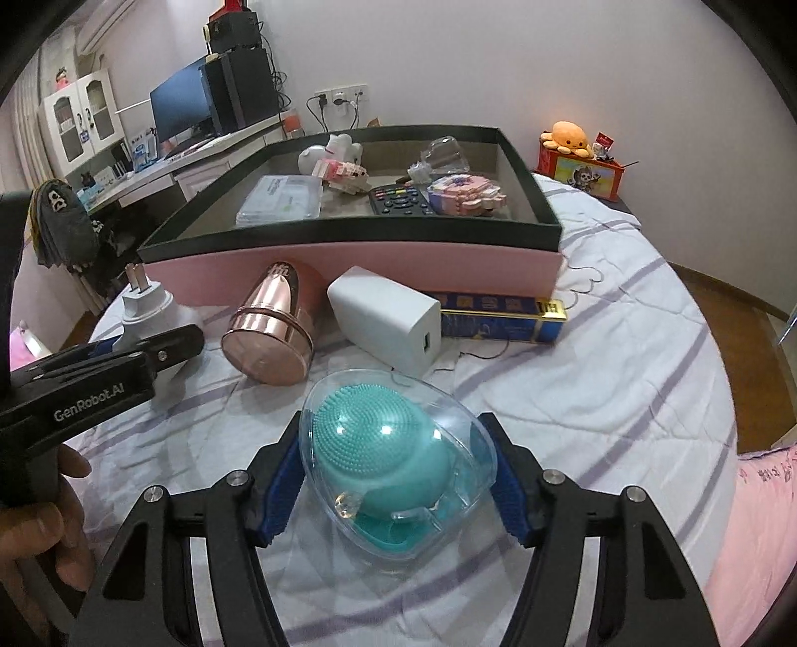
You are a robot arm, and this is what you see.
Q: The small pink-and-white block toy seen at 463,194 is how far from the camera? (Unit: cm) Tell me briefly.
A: About 20.8 centimeters.
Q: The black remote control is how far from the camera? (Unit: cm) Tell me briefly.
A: About 23.2 centimeters.
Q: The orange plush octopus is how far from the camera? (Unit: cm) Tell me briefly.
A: About 79.6 centimeters.
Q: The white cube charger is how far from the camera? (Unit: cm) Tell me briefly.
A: About 12.4 centimeters.
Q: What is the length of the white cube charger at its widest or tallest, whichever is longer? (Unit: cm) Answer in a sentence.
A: I make the white cube charger about 5.7 centimeters.
